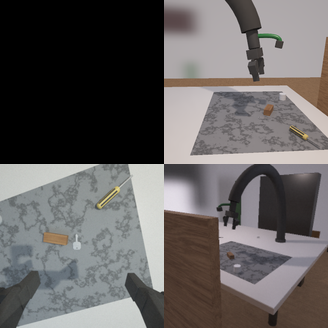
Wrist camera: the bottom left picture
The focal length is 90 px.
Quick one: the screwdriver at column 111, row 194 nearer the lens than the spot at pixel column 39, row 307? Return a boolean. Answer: True
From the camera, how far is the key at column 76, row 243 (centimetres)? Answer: 26.8 cm
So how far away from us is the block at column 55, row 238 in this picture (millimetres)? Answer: 245 mm
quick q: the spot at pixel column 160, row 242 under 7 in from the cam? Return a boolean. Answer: False
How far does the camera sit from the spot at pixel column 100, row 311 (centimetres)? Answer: 31.4 cm
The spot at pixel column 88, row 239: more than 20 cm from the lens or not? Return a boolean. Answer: True
